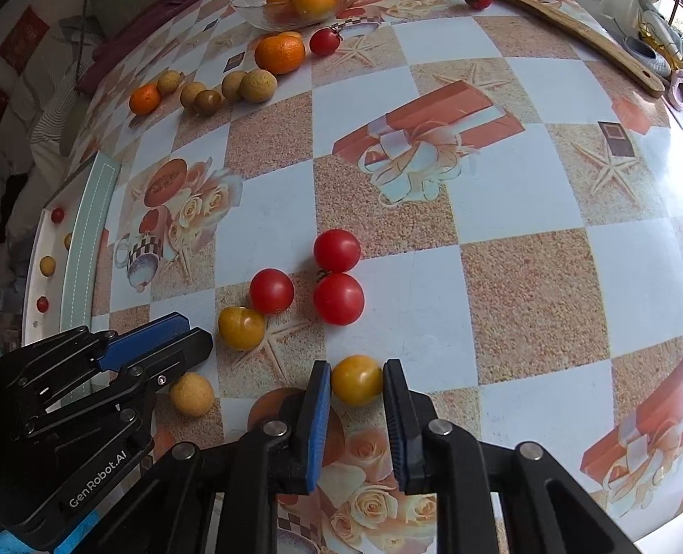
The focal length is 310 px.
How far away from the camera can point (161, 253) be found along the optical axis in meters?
0.188

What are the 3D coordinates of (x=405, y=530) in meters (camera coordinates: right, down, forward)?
(0.028, 0.113, 0.099)

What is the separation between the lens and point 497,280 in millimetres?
118

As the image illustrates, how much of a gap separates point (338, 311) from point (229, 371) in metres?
0.075

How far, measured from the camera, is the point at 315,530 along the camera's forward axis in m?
0.110

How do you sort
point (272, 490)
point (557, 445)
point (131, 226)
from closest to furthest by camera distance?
point (272, 490) → point (557, 445) → point (131, 226)

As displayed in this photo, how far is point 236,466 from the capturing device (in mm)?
61

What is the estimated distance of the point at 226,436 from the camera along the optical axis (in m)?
0.142

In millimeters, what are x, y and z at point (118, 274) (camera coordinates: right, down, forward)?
(-187, -5, 205)

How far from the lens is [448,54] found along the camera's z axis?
152 millimetres

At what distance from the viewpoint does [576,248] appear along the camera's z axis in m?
0.108

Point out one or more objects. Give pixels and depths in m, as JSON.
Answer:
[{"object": "pale tan round fruit", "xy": [191, 394], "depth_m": 0.138}, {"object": "small round yellow cherry tomato", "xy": [356, 380], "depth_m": 0.113}]

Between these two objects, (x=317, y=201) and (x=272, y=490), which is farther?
(x=317, y=201)

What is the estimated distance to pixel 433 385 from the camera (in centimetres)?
11.7

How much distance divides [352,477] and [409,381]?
0.171 ft

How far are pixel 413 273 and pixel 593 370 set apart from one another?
0.311ft

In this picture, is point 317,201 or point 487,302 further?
point 317,201

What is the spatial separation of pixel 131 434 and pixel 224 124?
0.680 ft
